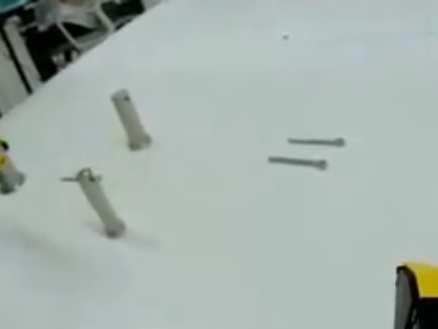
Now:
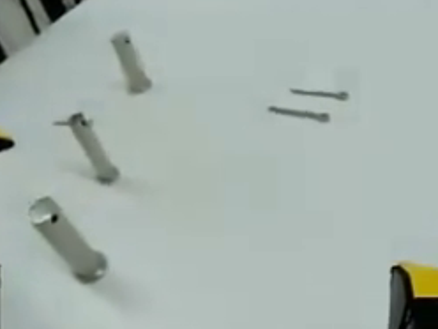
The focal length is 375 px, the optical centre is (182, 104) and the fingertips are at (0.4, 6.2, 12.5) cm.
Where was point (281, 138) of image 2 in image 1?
[281, 187]
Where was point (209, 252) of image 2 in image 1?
[216, 299]
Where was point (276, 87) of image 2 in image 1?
[273, 138]
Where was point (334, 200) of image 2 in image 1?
[335, 241]
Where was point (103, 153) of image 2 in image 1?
[110, 207]
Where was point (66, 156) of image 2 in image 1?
[74, 211]
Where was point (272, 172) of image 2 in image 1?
[275, 219]
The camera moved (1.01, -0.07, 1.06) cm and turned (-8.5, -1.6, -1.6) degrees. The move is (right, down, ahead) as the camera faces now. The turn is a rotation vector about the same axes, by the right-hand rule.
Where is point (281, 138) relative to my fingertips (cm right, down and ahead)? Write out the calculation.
In image 1: (281, 187)
Lens distortion: small
Corrected for the turn = (281, 187) rotated by (8.5, 1.6, 1.6) degrees = (288, 133)
Parallax in x = 288 - 281 = 7 px, too small to triangulate
Estimated depth ≈ 27.5 cm
Right of the camera ≈ 7.4 cm
Down from the camera ≈ 2.6 cm
From the fingertips = (right, down, depth) - fingertips = (7.4, 2.6, 27.5) - (0.4, 6.2, 12.5) = (7.0, -3.6, 15.0) cm
Would the fingertips close on that exact spot? no
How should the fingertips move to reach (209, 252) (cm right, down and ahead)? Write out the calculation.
In image 1: (216, 299)
Lens distortion: too large to triangulate
Estimated depth ≈ 21.5 cm
Right of the camera ≈ 1.6 cm
Down from the camera ≈ 9.0 cm
From the fingertips = (right, down, depth) - fingertips = (1.6, 9.0, 21.5) - (0.4, 6.2, 12.5) = (1.2, 2.8, 9.0) cm
Would the fingertips close on that exact spot? no
